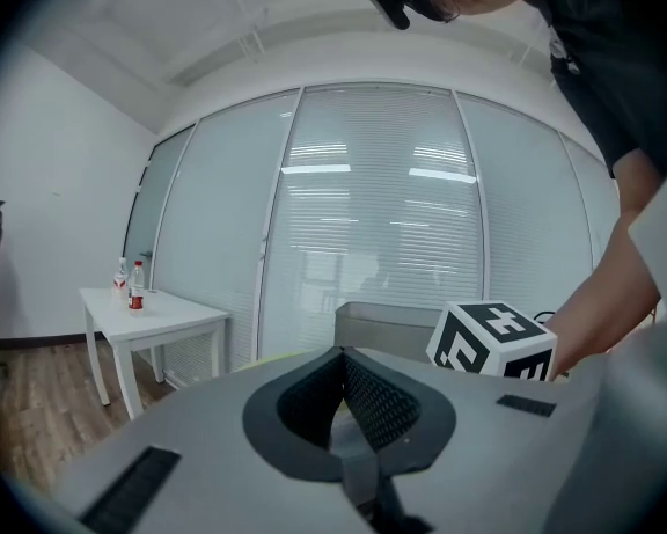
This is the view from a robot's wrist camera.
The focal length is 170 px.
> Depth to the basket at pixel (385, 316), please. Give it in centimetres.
51.2 centimetres
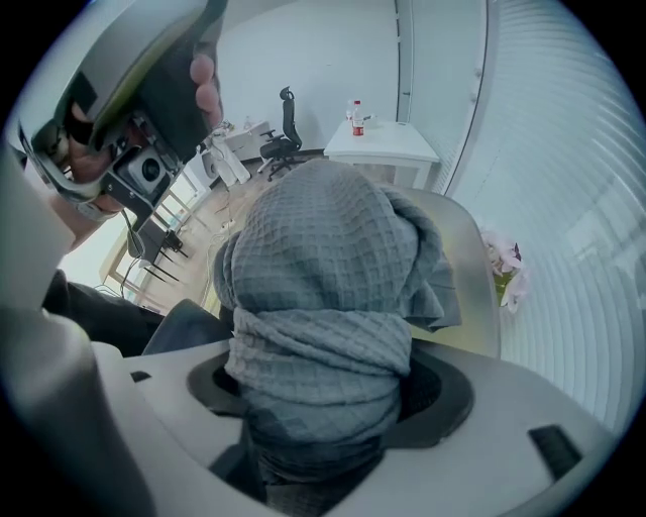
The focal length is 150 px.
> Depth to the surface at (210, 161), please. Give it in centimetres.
191.2 centimetres
